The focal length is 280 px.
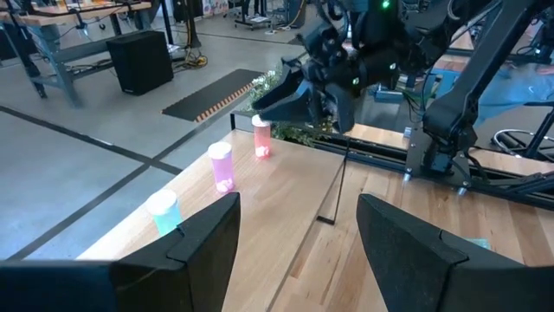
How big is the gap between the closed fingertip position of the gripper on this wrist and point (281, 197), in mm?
243

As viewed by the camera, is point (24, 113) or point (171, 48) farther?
point (171, 48)

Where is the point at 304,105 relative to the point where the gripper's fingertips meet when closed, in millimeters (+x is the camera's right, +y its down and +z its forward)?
(23, -87, 251)

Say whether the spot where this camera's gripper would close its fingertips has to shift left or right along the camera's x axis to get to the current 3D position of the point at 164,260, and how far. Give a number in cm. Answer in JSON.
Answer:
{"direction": "left", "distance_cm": 3.4}

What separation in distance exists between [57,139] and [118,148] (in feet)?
1.91

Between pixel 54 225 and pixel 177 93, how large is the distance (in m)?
1.91

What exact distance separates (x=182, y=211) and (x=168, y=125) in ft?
7.85

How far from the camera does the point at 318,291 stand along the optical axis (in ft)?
1.32

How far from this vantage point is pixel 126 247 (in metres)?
0.29

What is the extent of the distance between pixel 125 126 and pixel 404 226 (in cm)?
283.1

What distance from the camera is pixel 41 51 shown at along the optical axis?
9.374ft

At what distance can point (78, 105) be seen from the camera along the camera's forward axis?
2.85 m

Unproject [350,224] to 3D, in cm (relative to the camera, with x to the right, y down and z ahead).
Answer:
(12.8, 12.0, 50.4)

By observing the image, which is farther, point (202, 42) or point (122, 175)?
point (202, 42)

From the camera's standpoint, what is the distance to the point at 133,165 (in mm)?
2024

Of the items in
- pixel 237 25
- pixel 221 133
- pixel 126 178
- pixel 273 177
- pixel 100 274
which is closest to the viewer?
pixel 100 274

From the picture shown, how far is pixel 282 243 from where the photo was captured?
294mm

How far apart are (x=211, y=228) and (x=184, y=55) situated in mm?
4335

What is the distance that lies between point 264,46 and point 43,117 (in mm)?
3229

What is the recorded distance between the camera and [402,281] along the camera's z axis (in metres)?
0.08

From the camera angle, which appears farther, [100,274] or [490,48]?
[490,48]

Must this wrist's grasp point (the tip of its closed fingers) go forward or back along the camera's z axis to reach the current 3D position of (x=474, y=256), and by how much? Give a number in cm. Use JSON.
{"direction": "back", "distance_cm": 4.9}

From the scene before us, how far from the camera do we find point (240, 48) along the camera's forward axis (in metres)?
4.56

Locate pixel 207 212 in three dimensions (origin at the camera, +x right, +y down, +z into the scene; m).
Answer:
(-0.022, 0.017, 0.086)

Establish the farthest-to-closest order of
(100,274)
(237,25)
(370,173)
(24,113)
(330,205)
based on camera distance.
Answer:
(237,25) > (24,113) > (370,173) > (330,205) > (100,274)

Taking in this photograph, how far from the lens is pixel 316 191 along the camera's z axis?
1.180ft

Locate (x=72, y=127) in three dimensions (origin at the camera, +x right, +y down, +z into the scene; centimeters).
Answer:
(-184.0, -27.2, 247.2)
